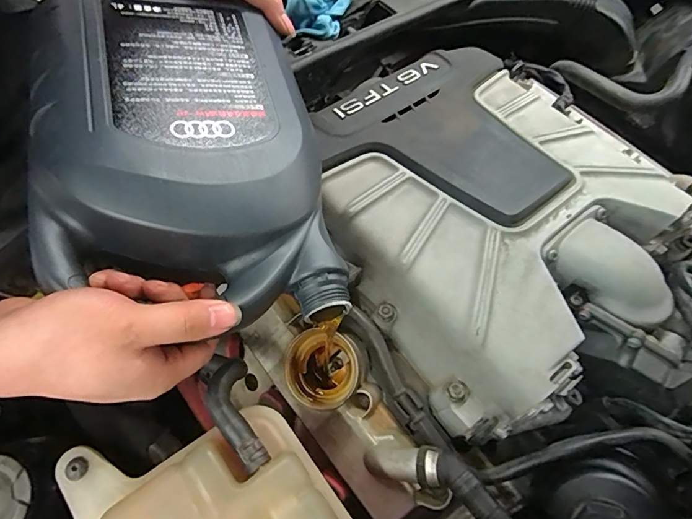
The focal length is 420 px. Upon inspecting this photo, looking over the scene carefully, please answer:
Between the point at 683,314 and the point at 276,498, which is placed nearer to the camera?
the point at 276,498

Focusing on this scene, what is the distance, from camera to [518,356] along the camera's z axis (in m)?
0.339

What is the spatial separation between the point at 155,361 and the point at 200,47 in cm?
24.5

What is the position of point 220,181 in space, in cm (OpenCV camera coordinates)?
(-8.3, -5.1, 27.6)

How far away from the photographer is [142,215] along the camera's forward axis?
259mm

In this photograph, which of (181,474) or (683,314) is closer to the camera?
(181,474)

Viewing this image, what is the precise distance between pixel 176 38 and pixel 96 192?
0.151 meters

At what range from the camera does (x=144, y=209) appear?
0.853 ft

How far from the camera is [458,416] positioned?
366mm

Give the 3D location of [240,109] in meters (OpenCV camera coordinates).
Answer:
(-0.080, -0.112, 0.313)

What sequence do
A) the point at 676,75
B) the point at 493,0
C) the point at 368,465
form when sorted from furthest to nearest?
the point at 493,0 > the point at 676,75 > the point at 368,465

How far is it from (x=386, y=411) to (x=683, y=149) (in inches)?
23.62

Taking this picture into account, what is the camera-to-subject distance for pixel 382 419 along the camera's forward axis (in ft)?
1.284

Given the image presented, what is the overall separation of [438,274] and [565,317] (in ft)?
0.342

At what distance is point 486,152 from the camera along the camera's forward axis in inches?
17.24

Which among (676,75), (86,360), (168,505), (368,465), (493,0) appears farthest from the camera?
(493,0)

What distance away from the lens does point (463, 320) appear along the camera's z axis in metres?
0.359

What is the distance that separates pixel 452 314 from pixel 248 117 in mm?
228

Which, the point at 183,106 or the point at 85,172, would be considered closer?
the point at 85,172

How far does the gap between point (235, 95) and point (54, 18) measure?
0.162m

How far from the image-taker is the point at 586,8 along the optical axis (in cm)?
61.6

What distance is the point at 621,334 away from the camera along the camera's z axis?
0.360 meters

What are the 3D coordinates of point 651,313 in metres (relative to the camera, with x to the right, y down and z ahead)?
(0.253, 0.045, 0.368)
